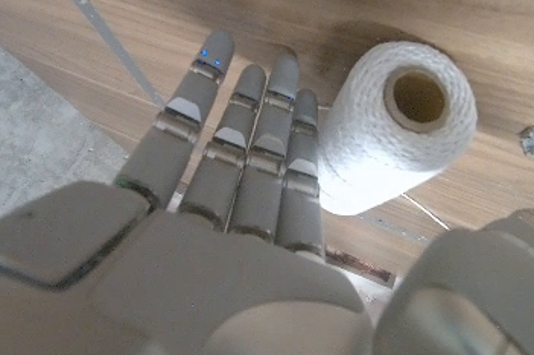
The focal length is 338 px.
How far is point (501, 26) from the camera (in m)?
0.111
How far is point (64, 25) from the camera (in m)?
0.258
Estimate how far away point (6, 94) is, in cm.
41.1
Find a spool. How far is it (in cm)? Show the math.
Location: (397, 125)
Opposite edges: (353, 67), (418, 184)
Apparent size = sqrt((418 - 353)**2 + (184 - 67)**2) = 134 px
Real size ~ 4.6 cm
Distance from the camera = focal length * real size / apparent size = 338 * 4.6 / 134 = 11.6 cm
